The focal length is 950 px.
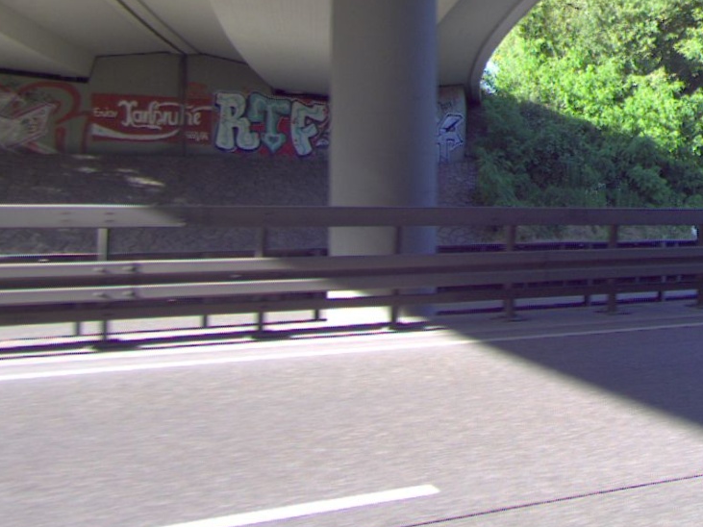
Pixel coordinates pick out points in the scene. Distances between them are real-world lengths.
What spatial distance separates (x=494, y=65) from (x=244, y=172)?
38.4ft

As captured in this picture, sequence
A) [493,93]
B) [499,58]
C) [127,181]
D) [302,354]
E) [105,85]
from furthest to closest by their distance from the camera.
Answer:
[499,58]
[493,93]
[105,85]
[127,181]
[302,354]

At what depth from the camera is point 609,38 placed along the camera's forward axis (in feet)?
112

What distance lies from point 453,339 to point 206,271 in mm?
2205

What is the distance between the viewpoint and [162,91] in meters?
30.7

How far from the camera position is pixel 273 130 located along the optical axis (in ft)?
105

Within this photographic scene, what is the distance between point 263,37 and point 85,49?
8.54 m

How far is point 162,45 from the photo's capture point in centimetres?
3060

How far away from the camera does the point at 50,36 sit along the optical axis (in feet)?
88.3

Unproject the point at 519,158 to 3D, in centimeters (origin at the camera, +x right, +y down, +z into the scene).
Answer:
(581, -347, 3225)

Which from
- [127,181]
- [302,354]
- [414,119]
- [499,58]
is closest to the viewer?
[302,354]

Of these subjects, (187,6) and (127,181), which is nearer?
(187,6)

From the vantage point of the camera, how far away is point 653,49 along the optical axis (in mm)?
37572

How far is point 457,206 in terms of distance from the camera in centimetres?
955

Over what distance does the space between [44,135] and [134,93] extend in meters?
2.76

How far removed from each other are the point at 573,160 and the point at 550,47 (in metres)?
7.73

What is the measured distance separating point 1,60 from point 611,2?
21.4m

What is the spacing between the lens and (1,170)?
27.5m

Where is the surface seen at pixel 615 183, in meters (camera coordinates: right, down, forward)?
(8.99, -2.60, 31.41)

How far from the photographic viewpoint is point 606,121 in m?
33.8

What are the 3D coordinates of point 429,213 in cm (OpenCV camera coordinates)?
(79, -47, 947)

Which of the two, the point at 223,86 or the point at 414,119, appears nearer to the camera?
the point at 414,119
